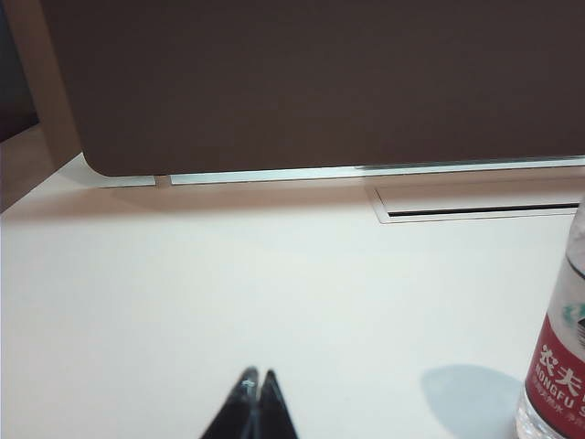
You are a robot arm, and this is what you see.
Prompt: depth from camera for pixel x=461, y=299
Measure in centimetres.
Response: 36.9

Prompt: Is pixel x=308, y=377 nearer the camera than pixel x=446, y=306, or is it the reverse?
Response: pixel x=308, y=377

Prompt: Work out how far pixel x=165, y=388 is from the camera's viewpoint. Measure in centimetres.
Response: 29.6

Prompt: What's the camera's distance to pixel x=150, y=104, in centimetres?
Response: 55.5

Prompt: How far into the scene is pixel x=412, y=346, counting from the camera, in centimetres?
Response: 32.2

